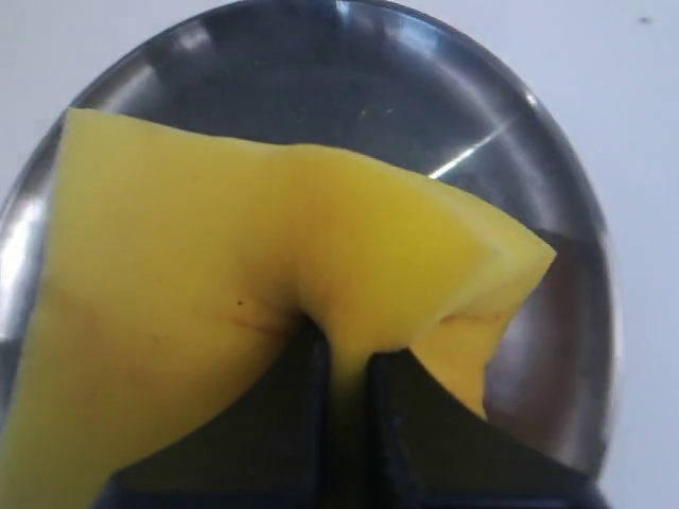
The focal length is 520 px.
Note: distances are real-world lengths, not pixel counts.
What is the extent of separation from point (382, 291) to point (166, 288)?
0.195 feet

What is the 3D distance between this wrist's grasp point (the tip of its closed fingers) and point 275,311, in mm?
25

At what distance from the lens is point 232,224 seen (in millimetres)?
139

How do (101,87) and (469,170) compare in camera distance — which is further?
(101,87)

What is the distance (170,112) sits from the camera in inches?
9.23

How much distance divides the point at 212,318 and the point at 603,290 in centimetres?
12.6

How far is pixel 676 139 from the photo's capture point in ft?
0.613

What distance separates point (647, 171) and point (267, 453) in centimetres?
17.8

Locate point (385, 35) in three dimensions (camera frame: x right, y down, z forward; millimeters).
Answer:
(19, -79, 210)

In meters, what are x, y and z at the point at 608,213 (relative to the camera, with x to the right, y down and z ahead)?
(0.096, -0.007, 0.187)

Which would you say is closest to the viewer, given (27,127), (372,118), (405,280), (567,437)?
(405,280)

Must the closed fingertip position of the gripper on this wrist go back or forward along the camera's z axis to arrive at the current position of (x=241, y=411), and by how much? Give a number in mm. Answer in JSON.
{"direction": "back", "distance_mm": 46}

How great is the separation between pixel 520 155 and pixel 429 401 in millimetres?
133

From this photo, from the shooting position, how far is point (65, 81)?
0.898 feet

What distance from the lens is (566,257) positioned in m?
0.178

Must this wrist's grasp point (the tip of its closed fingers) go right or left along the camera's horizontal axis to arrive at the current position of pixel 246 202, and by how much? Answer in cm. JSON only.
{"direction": "left", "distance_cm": 2.6}

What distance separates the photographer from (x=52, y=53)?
0.282m

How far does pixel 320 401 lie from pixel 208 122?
174mm

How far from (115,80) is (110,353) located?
14.9 cm

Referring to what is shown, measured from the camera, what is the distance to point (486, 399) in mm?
172

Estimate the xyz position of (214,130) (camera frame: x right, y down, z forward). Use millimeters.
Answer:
(-53, -45, 227)

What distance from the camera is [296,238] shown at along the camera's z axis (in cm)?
13.0

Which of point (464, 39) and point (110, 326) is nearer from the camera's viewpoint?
point (110, 326)

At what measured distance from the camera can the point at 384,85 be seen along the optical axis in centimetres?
21.1

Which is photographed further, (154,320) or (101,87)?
(101,87)

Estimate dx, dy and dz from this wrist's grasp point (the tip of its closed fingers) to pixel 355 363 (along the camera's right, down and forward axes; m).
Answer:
(0.002, -0.010, -0.025)

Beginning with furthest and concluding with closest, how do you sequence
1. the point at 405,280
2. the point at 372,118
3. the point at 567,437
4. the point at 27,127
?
the point at 27,127 → the point at 372,118 → the point at 567,437 → the point at 405,280
